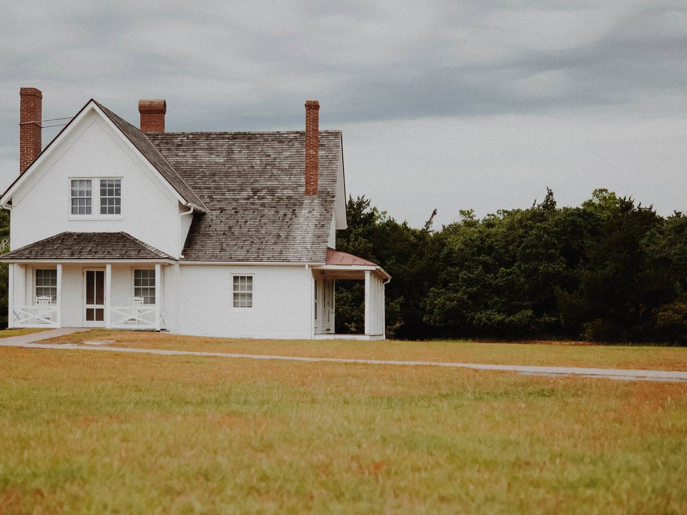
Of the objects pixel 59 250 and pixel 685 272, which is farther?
pixel 685 272

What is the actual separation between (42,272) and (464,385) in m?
22.6

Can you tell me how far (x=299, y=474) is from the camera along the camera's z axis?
680 cm

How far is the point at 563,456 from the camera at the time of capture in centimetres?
772

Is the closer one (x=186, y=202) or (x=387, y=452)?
(x=387, y=452)

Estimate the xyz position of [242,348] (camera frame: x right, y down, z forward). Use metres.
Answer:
(-2.74, 2.48, 22.46)

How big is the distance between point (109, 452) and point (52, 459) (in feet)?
1.81

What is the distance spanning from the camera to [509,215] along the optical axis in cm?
5095

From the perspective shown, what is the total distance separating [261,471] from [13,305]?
87.7ft

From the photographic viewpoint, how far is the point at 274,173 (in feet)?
115

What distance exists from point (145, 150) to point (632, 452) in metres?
27.8

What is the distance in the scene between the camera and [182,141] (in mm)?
36353

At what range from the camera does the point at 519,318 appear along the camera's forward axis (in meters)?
43.8

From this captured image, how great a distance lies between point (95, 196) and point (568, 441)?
86.5 ft

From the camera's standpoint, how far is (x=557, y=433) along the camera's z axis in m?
8.88

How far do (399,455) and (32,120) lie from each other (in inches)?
1181

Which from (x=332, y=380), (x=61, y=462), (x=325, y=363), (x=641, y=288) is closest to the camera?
(x=61, y=462)

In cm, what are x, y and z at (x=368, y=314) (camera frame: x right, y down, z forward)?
(97, 223, 3267)

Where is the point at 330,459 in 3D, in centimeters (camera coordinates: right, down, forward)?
(-12, 177, 737)

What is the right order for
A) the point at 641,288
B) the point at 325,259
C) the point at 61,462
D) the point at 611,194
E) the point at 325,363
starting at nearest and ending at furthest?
the point at 61,462
the point at 325,363
the point at 325,259
the point at 641,288
the point at 611,194

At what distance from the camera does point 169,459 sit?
719 centimetres

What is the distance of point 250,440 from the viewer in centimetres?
816

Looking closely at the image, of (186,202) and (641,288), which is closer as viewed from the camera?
(186,202)
